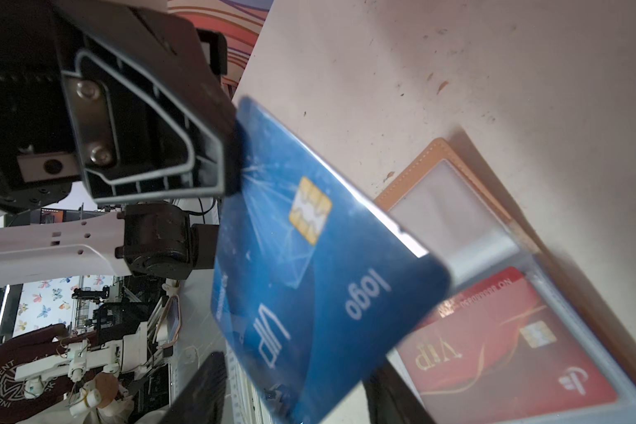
Query: If this photo were rotated 180 degrees, would the blue card @ (328,283) end up to the left or right of the sleeved red card @ (496,362)?
Result: right
Query: If the image were rotated 90 degrees clockwise, would the blue card @ (328,283) be below or above the sleeved red card @ (496,362)?
Result: above
Query: Tearing strips off a print of this image starting at its bottom, which of the blue card @ (328,283) or the sleeved red card @ (496,362) is torn away first?
Result: the sleeved red card
